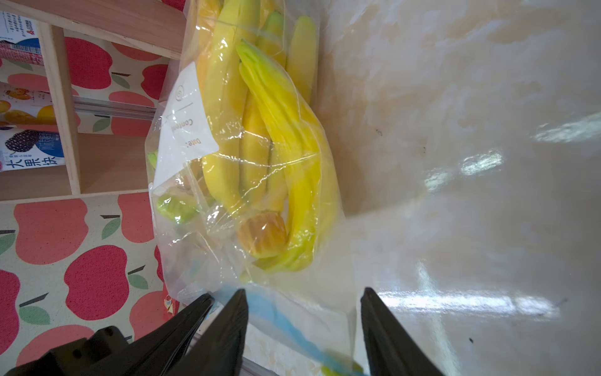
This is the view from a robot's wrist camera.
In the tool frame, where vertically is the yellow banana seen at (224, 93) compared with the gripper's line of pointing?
up 7.4 centimetres
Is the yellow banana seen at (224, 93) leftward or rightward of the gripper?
left
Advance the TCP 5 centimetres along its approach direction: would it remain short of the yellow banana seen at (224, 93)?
yes
